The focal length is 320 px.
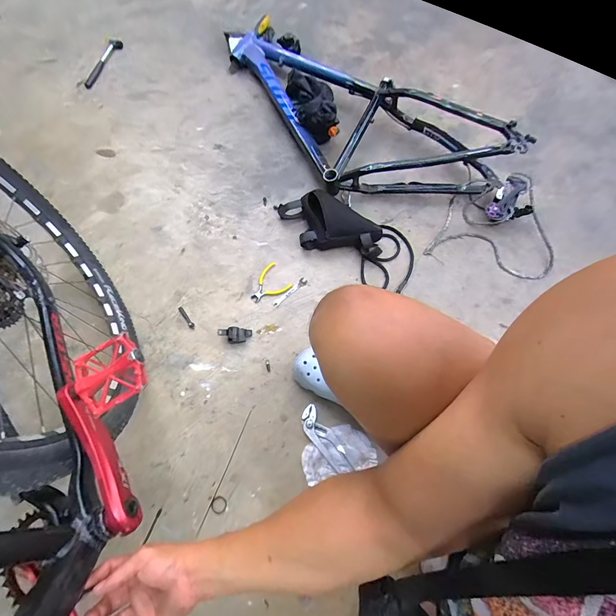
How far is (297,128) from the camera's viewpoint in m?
1.030

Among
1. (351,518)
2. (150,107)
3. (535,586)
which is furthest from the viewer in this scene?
(150,107)

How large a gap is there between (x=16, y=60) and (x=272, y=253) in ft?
4.596

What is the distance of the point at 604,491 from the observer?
0.557 ft

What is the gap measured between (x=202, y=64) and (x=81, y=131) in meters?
0.513

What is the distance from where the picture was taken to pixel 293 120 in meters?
1.052

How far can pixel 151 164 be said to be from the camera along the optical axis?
1.079m

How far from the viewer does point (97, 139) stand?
43.75 inches

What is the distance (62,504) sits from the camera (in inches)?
17.71

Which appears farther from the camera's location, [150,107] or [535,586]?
[150,107]

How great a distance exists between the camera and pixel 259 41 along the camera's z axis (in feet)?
3.980

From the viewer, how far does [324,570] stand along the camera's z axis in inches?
13.57

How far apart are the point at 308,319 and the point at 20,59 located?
5.304 feet

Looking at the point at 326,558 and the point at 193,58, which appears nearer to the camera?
the point at 326,558

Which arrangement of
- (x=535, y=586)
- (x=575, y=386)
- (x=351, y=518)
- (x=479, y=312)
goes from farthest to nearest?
1. (x=479, y=312)
2. (x=351, y=518)
3. (x=535, y=586)
4. (x=575, y=386)

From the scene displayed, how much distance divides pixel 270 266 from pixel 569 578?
81.0cm

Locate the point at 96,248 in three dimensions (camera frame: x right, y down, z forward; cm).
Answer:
(-61.5, -17.3, 93.5)

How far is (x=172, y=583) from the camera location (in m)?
0.404

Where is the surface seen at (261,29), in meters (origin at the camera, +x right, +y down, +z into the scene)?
(-0.177, -1.059, 1.223)

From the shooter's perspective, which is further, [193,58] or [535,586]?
[193,58]

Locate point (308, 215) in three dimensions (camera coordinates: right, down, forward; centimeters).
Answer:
(0.2, -26.1, 90.9)

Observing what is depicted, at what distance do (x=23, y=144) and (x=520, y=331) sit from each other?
1572mm

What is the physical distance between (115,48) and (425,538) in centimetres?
175.9
